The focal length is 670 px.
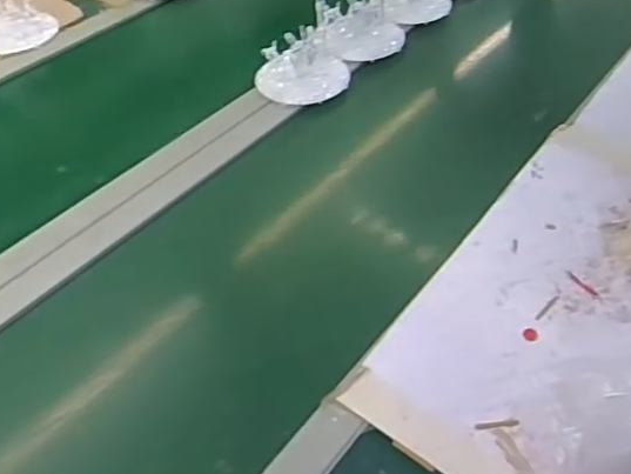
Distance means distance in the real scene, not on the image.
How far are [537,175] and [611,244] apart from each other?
0.401 feet

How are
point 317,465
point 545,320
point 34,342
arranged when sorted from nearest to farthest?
point 317,465
point 545,320
point 34,342

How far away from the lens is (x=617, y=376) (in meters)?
0.568

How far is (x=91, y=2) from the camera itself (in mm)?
1162

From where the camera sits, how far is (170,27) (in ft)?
3.577

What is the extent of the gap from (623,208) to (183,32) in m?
0.725

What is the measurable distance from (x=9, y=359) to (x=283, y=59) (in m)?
0.500

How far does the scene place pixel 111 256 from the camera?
0.772 m

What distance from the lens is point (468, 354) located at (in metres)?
0.635

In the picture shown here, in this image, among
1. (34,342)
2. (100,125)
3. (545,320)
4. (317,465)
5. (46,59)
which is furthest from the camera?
(46,59)

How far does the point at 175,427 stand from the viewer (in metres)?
0.599

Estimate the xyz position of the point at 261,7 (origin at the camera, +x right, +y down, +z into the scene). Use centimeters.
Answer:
(-9.3, -39.8, 114.3)

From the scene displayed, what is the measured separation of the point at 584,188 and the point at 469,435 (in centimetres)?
34.7

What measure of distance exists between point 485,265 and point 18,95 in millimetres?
685

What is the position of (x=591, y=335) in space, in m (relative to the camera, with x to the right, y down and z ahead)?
(0.261, 0.093, 0.627)

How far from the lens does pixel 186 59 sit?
1046 millimetres

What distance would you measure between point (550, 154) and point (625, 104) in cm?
26.3

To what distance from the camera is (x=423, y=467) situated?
565mm

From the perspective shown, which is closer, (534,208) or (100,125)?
(534,208)

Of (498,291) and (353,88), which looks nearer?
(498,291)

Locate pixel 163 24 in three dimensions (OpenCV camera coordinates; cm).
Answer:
(-24.9, -35.1, 109.5)

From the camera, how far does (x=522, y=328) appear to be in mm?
652
